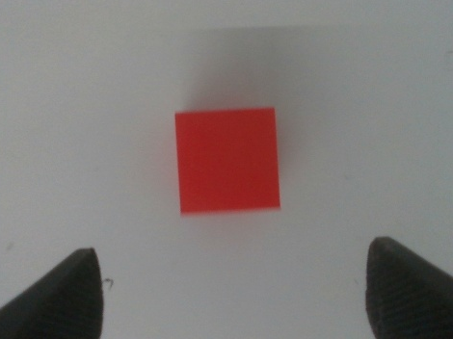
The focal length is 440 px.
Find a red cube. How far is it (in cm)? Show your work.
Location: (229, 160)
Endpoints: (224, 109), (230, 212)
Apparent size = √((230 − 224)² + (212 − 109)²) = 103 px
Actual size ≈ 4.9 cm
Distance = focal length × actual size ÷ apparent size = 440 × 4.9 ÷ 103 = 20.9 cm
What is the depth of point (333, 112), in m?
0.257
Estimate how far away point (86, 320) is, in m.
0.106
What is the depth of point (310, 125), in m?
0.257
